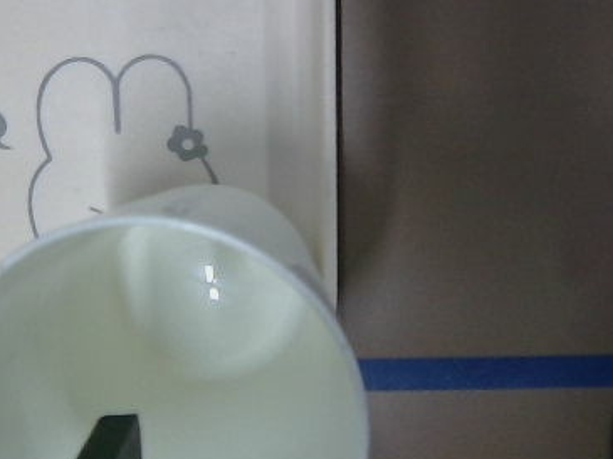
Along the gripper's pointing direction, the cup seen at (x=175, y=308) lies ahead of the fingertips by 60 millimetres.
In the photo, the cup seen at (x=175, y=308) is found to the left of the gripper.
